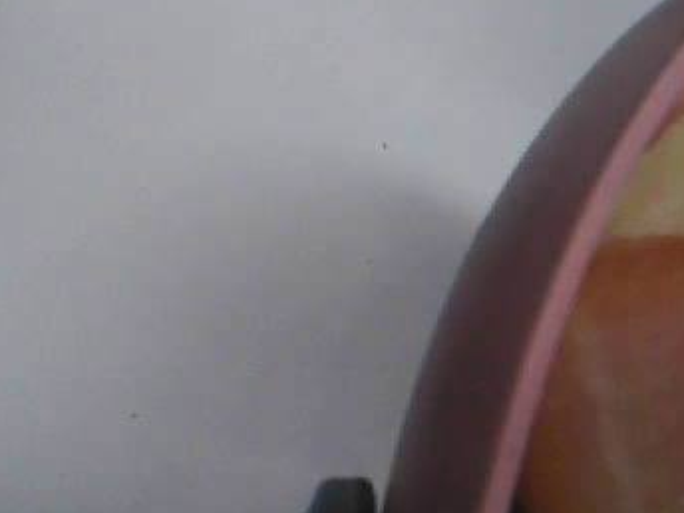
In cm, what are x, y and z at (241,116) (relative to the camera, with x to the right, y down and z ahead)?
(-2.8, -3.9, 28.1)

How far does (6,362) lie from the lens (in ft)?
0.834

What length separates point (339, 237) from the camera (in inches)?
11.93

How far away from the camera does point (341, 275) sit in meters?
0.305

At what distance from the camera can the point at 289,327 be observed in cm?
29.7

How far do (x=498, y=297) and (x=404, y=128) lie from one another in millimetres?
220

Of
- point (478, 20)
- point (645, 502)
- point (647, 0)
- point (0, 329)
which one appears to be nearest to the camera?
point (645, 502)

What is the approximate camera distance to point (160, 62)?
267 mm

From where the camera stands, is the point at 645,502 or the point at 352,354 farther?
the point at 352,354

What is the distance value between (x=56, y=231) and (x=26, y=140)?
0.024 m

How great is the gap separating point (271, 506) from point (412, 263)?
8.8 cm

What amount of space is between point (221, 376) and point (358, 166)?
7.6cm

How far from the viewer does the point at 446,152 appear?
322 mm

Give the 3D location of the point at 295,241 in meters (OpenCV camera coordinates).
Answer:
(-0.014, -0.004, 0.295)

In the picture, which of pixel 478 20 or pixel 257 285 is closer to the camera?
pixel 257 285

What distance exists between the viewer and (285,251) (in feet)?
0.962

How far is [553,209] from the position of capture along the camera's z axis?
9.5 cm

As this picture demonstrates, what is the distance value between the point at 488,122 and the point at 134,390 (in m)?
0.144

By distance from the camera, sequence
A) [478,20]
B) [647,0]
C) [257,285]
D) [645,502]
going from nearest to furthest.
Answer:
1. [645,502]
2. [257,285]
3. [478,20]
4. [647,0]

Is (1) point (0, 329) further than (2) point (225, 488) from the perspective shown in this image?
No

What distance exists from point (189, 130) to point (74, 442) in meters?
0.088

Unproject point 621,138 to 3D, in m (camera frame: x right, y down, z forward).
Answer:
(0.026, -0.011, 0.092)

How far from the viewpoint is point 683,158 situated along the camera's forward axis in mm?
126
